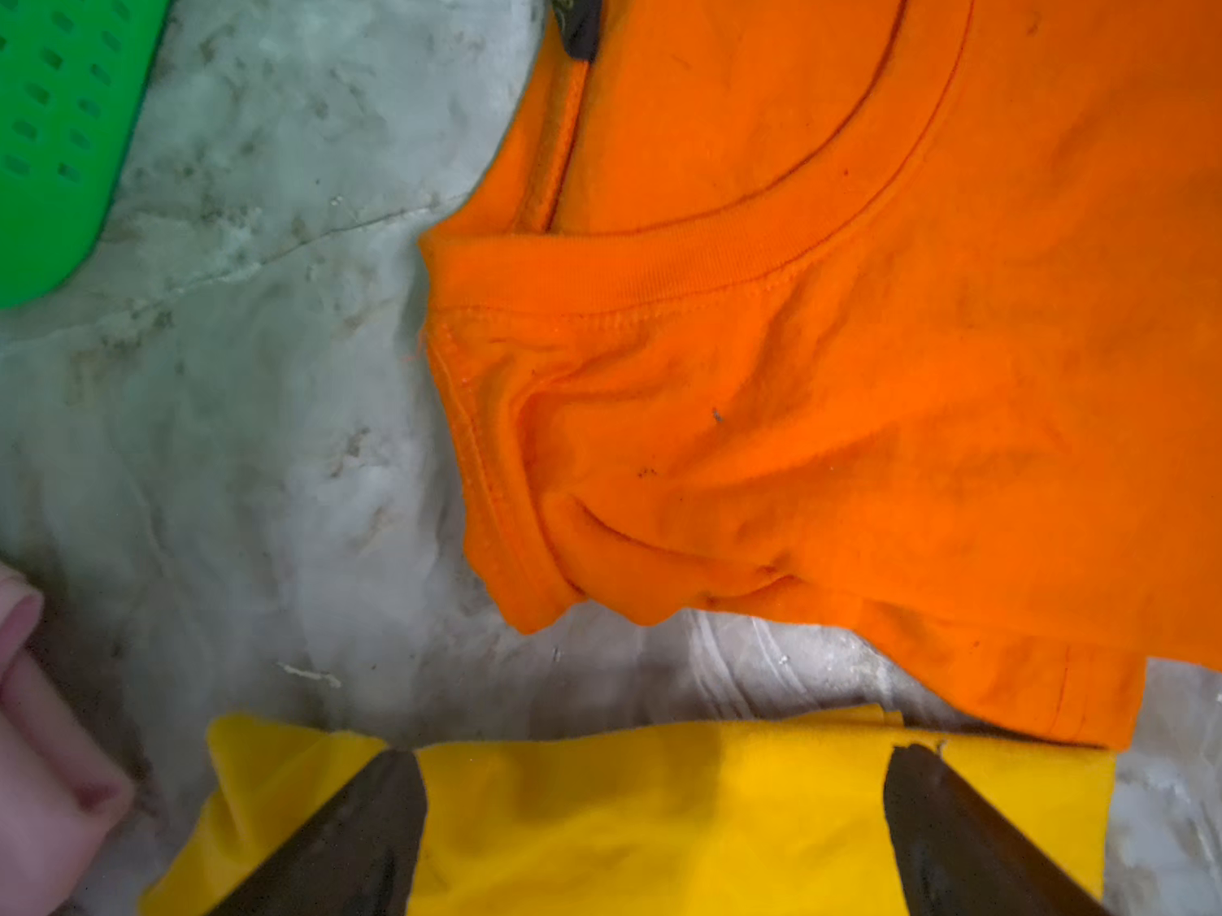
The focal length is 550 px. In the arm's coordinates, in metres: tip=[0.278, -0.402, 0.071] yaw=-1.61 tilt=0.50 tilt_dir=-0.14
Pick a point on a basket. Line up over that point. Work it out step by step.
Basket: pixel (20, 42)
Spot straight below the gripper: (650, 667)
Error right in the picture ≈ -0.129 m
Error up in the picture ≈ 0.133 m
Picture right, in the arm's axes = (cos(yaw), sin(yaw)) = (cos(-1.61), sin(-1.61)) = (-0.039, -0.999)
Picture up, in the arm's axes = (-sin(yaw), cos(yaw)) = (0.999, -0.039)
Move = error right × picture right + error up × picture up = -0.129 × (-0.039, -0.999) + 0.133 × (0.999, -0.039) = (0.138, 0.124) m
Goal = tip + move = (0.278, -0.402) + (0.138, 0.124) = (0.416, -0.278) m
Length of the move = √(0.138² + 0.124²) = 0.186 m
Lined up already (within 0.02 m)? 0.186 ≥ 0.02, so no
